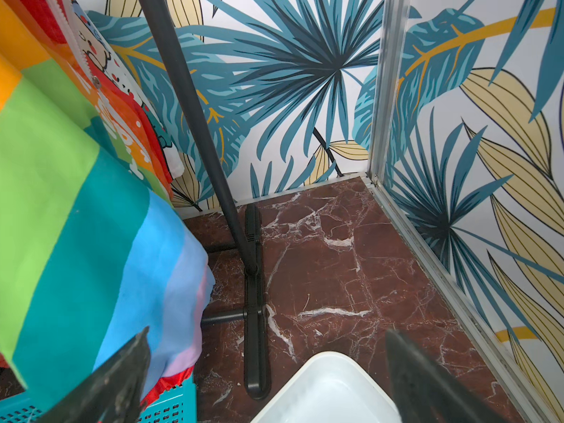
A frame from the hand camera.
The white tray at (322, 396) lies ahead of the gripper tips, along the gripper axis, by 5.5 in.
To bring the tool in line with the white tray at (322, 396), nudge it right.
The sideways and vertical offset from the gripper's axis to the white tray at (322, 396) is 3.2 in to the right and 12.1 in down.
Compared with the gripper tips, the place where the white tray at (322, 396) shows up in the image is lower.
